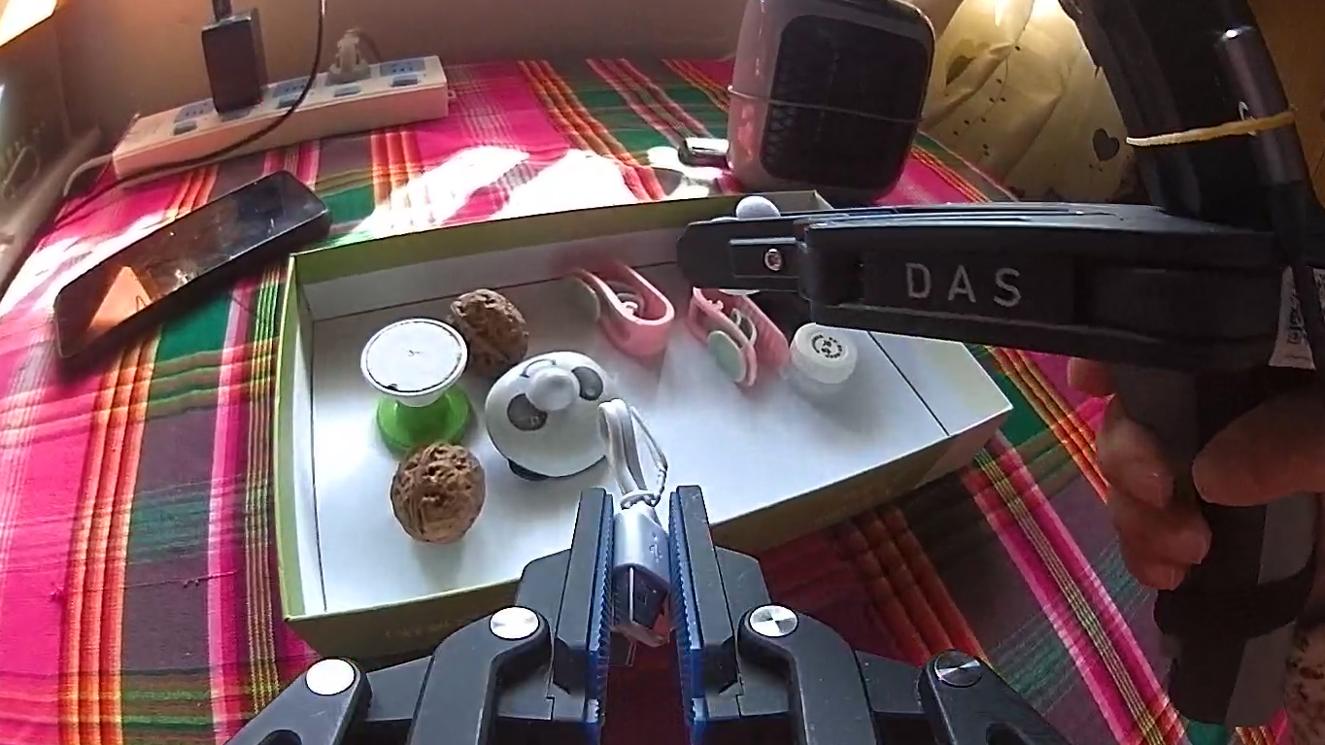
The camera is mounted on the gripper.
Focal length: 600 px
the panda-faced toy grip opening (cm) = 4.1
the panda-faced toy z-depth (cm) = 18.6
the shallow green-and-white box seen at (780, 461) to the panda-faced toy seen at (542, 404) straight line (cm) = 8.6
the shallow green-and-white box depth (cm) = 20.7
